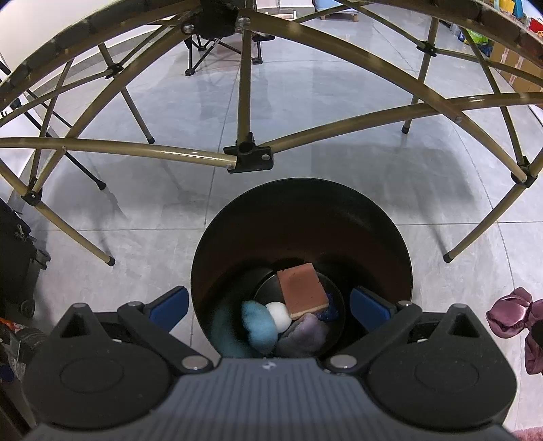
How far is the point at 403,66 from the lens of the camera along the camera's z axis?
2.921 feet

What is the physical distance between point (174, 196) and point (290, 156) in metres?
0.32

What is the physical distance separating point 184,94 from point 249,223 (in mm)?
821

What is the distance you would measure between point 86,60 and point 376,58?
2.38m

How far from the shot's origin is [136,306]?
0.294 feet

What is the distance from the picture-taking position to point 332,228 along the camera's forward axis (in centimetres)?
33.3

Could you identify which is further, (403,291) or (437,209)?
(437,209)

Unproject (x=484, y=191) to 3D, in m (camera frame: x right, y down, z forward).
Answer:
(0.642, -0.108, 0.553)

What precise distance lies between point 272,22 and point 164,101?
3.067 feet

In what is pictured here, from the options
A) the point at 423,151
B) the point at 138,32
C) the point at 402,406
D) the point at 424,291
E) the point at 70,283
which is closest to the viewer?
the point at 402,406

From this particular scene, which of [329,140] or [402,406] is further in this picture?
[329,140]

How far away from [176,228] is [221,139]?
29.9cm

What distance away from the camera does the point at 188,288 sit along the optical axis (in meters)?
0.51

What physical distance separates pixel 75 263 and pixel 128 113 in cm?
65.6

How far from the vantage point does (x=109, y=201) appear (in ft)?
2.12

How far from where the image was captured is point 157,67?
1.05m

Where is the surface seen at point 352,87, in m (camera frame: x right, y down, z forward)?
(0.300, -0.515, 0.797)

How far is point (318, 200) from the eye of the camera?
29.8cm

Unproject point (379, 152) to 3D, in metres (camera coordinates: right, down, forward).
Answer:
(0.303, -0.207, 0.637)

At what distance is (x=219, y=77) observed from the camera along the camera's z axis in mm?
896

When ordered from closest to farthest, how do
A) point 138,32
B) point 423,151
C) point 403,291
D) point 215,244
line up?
point 403,291 → point 215,244 → point 423,151 → point 138,32

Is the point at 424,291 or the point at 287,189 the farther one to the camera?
the point at 424,291

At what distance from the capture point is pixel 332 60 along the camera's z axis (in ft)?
2.99
